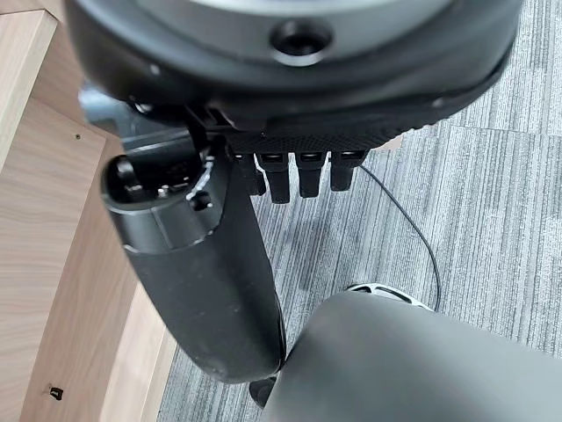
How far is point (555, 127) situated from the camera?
1.664 feet

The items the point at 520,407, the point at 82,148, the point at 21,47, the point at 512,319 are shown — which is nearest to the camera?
the point at 520,407

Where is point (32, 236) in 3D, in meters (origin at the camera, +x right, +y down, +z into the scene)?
(-0.508, 0.036, 0.545)

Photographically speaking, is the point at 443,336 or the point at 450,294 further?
the point at 450,294

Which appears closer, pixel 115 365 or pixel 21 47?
pixel 21 47

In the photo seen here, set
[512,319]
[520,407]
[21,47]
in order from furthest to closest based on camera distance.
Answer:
[512,319] → [21,47] → [520,407]

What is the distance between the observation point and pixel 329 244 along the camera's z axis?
23.13 inches

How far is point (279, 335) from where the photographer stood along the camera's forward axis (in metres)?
0.089

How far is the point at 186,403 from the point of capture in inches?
23.26

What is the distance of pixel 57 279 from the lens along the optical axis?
0.612 meters

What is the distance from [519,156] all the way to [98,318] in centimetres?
93.6

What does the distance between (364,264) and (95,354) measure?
61.4 cm

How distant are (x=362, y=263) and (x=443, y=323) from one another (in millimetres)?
520

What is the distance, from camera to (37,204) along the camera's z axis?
1.779ft

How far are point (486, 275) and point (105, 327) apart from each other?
0.786 meters

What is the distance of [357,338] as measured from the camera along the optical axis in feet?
0.225

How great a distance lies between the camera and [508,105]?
1.755 feet

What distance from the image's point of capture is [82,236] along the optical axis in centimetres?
63.6

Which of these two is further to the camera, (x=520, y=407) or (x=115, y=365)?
(x=115, y=365)

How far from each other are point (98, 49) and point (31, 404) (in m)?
0.887

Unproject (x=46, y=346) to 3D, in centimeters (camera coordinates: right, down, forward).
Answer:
(-53.4, 29.2, 60.5)

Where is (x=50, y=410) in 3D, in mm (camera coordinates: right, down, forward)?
(-506, 420, 574)
